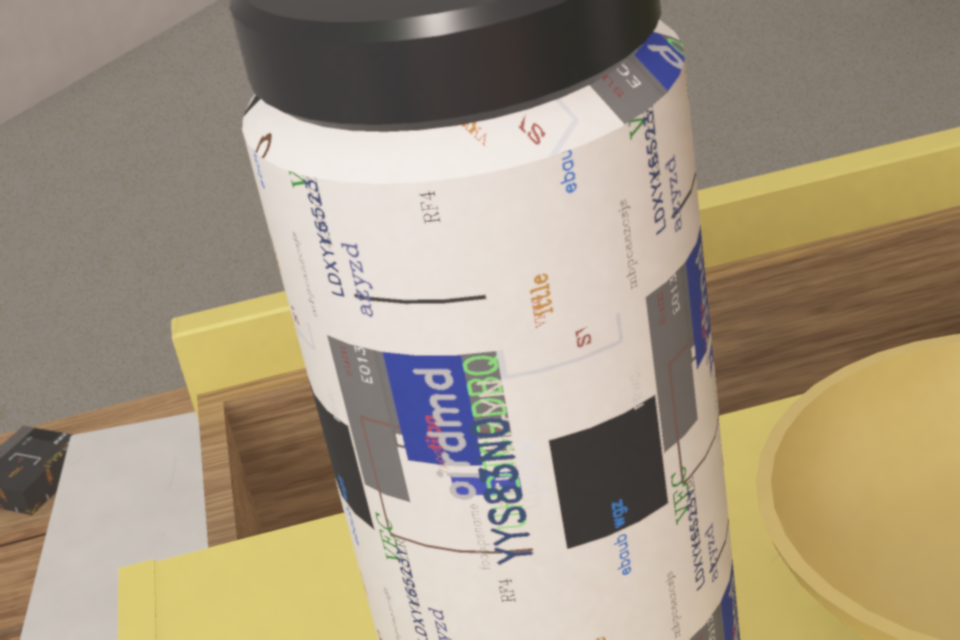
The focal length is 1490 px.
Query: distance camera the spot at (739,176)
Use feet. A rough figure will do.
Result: 9
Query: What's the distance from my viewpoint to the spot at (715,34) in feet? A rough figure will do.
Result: 11
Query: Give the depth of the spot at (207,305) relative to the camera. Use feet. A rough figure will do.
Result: 9
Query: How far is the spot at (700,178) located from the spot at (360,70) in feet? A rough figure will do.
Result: 9
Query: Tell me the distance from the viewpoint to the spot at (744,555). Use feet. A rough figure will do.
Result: 1
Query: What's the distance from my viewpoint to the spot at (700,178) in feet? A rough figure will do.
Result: 9
